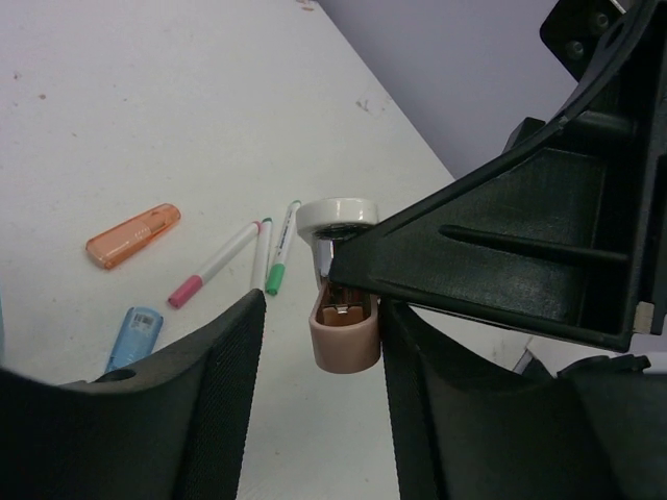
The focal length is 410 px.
How far is point (147, 27) located from point (157, 206)?
(A) 18.5cm (B) 8.6cm (C) 27.0cm (D) 12.6cm
-> C
How far is point (404, 136) located from point (187, 63)?
(A) 35.2cm (B) 16.1cm (C) 76.9cm
-> A
How far is point (90, 51) located from point (543, 152)?
(A) 47.6cm (B) 30.2cm (C) 12.1cm (D) 19.1cm
-> A
Camera distance of point (322, 194)?
(A) 49.8cm (B) 28.2cm (C) 87.9cm (D) 16.0cm
-> A
Point (157, 206) — depth?
(A) 36.0cm (B) 69.9cm (C) 135.6cm
-> A
Which would the camera see as farther away: point (90, 51) or point (147, 27)?
(A) point (147, 27) (B) point (90, 51)
-> A
How far is point (404, 136) from where the picture was taken?
(A) 33.4cm (B) 67.8cm (C) 16.4cm
-> B
Between point (187, 63) and point (543, 152), which is further from where the shot was taken?
(A) point (543, 152) (B) point (187, 63)
-> B
